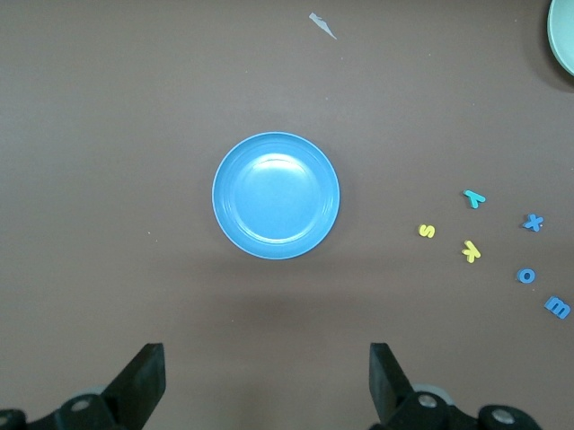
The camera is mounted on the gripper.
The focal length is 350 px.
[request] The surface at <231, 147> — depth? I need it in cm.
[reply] 55.8
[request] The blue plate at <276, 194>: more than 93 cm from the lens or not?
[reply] no
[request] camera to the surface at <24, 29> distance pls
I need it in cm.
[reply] 54.7
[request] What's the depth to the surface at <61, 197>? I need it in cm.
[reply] 57.2
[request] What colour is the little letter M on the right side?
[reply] The letter M is blue.
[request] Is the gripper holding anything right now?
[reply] No, the gripper's jaws are open and nothing is between them.
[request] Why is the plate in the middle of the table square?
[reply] The plate in the middle is actually round, not square.
